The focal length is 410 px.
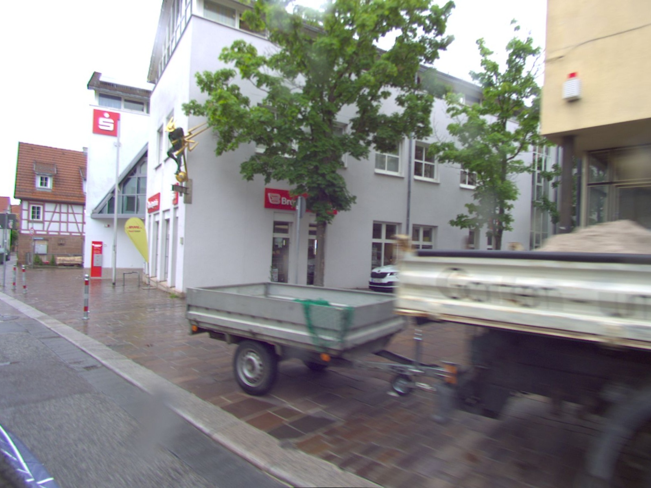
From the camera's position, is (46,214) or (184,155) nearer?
(184,155)

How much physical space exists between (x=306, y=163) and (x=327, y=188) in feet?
2.97

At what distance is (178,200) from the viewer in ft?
43.2

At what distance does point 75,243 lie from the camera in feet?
120

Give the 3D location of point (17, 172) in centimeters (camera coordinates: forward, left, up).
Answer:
(3517, 2625, 594)

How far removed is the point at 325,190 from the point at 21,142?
126 ft

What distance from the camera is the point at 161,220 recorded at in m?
15.6

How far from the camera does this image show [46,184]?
35489 millimetres

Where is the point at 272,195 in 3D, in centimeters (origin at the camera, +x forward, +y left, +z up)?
(1362, 176, 157)

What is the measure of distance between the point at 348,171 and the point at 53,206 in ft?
104

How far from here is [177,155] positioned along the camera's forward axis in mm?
11777

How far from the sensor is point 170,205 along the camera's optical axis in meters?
14.3

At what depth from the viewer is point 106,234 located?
2147 centimetres

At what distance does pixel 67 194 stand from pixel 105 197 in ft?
63.5

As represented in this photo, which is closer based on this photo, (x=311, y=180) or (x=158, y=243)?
(x=311, y=180)

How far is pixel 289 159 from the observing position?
39.4 ft

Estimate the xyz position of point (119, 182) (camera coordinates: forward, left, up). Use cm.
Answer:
(2036, 1019, 297)

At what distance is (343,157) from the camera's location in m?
15.5

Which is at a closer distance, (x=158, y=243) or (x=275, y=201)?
(x=275, y=201)

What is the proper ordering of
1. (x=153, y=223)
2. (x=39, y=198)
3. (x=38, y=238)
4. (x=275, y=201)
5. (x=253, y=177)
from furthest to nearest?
1. (x=39, y=198)
2. (x=38, y=238)
3. (x=153, y=223)
4. (x=275, y=201)
5. (x=253, y=177)

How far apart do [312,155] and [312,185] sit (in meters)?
2.06

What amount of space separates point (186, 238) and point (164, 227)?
3920 mm

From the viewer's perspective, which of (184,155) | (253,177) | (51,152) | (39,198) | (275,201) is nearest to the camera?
(253,177)
